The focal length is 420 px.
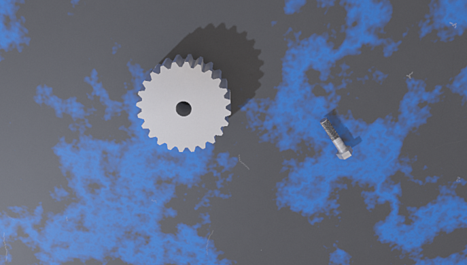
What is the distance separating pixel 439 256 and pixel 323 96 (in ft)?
0.45

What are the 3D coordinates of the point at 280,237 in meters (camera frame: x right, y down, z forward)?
(0.030, 0.067, 0.269)

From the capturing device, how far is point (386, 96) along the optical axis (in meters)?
0.24

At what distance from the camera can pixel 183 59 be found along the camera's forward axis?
0.738 ft

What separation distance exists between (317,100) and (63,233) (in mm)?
179

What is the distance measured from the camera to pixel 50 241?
0.27 meters

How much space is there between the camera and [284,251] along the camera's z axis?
27.3 cm

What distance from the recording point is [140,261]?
0.28 m

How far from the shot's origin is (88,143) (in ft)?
0.80

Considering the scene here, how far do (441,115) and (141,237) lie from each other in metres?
0.19

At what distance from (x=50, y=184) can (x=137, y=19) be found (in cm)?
11.5

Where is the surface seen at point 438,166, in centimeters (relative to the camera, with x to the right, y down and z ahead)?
(12.0, 2.0, 25.2)

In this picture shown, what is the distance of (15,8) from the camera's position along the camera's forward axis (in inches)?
8.48

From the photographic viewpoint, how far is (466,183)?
0.26m

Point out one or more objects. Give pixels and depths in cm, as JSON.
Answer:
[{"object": "bolt", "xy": [336, 139], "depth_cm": 23.8}, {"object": "gear", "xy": [181, 117], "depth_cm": 21.8}]
